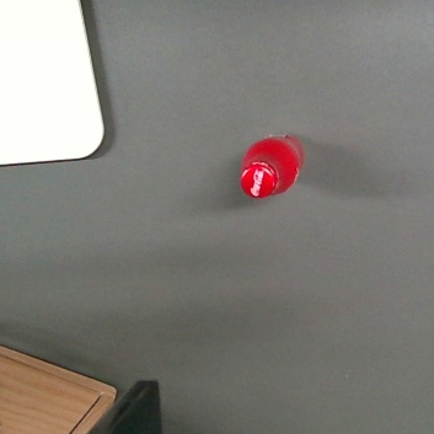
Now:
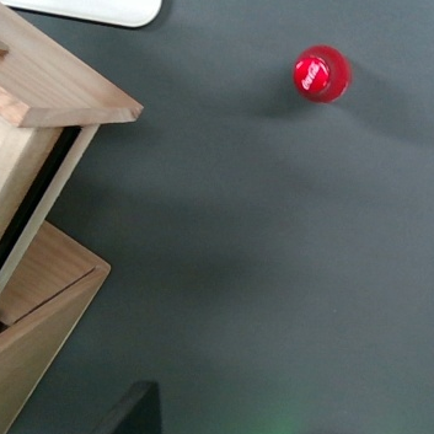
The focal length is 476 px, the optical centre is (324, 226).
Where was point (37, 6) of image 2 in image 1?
out of view
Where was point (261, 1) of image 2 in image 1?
[199, 103]
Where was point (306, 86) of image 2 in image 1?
[256, 193]
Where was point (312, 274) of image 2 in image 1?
[316, 346]
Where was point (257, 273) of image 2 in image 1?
[262, 359]
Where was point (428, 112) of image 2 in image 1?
[386, 165]
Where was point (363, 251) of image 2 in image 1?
[359, 312]
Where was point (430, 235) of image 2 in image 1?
[421, 280]
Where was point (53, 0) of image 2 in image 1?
[0, 152]
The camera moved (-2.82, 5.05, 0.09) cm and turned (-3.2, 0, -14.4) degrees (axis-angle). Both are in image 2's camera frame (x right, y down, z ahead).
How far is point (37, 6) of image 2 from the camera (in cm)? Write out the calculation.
Same point in image 1: out of view, so can't triangulate
Estimated depth ≈ 52.7 cm
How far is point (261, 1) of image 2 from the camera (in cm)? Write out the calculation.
Same point in image 1: (199, 103)
Lens distortion: small
With the camera's turn undone = (199, 103) rotated by (3.2, 0, 14.4) degrees = (235, 47)
Shift in y = 47 − 1 = 46 px
Pixels from centre = 47 − 226 = -179 px
Depth = (focal length × move down − pixels from centre × move ahead) / shift = (476 × 5.05 − (-179) × 0.09) / 46 = (2403.8 − (-16.11)) / 46 = 2419.91 / 46 = 52.6 cm
